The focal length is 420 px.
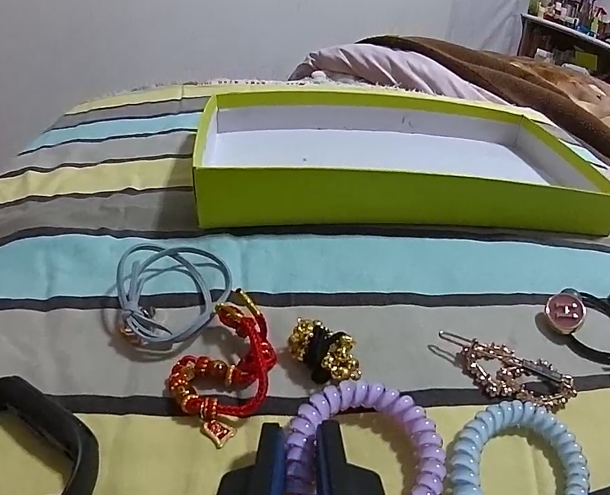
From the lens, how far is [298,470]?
0.349 feet

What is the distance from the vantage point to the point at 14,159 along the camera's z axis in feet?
1.004

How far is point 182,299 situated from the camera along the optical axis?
17.1cm

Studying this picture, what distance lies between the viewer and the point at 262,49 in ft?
4.284

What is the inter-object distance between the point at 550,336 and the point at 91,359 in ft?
0.642

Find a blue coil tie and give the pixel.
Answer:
(518, 471)

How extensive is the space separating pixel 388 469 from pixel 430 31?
1.940 metres

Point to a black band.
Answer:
(16, 463)

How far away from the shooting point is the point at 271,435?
10.4 centimetres

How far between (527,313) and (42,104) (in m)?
1.250

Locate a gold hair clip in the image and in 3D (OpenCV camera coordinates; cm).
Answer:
[510, 375], at (8.1, 4.7, 14.7)

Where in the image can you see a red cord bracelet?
[222, 375]

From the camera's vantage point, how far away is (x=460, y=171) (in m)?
0.294

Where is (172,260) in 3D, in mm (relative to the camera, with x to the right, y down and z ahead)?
(-62, 5, 193)

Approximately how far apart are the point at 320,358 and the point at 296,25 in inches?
56.49

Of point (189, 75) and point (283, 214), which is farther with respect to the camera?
point (189, 75)

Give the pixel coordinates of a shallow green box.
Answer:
(399, 195)

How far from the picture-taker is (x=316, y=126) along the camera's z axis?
13.19 inches

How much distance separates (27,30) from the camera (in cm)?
85.0

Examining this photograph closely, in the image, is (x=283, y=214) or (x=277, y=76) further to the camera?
(x=277, y=76)

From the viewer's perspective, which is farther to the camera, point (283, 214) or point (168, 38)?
point (168, 38)

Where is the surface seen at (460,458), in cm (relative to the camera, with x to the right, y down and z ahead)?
(4.9, 6.4, 11.3)

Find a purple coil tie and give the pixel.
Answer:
(373,451)
